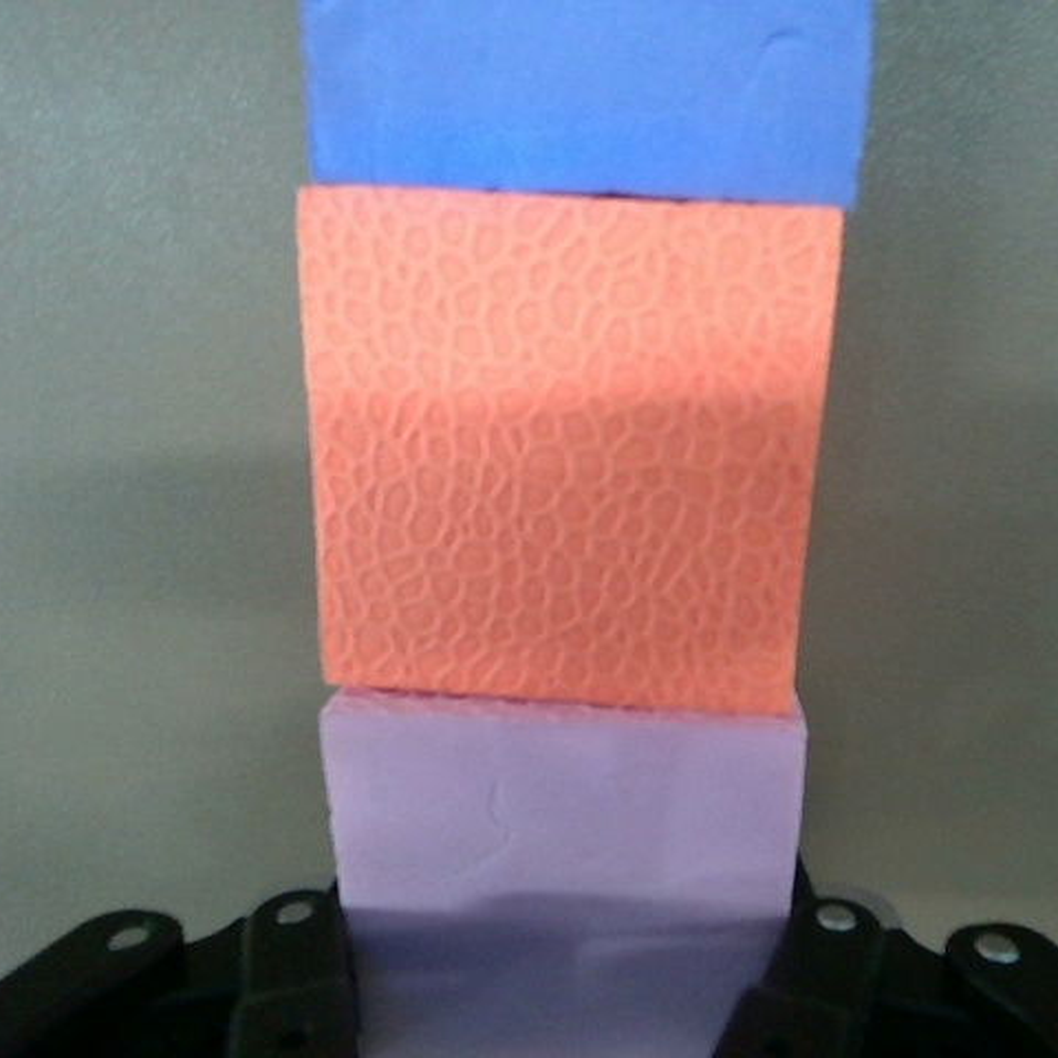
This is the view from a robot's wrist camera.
1. For a two-finger grasp, how wide is the orange block (mm)? Tell me briefly.
About 52 mm.
2. Please report the distance between the lens and the orange block. Answer in mm. Tell me briefly.
Close to 86 mm.
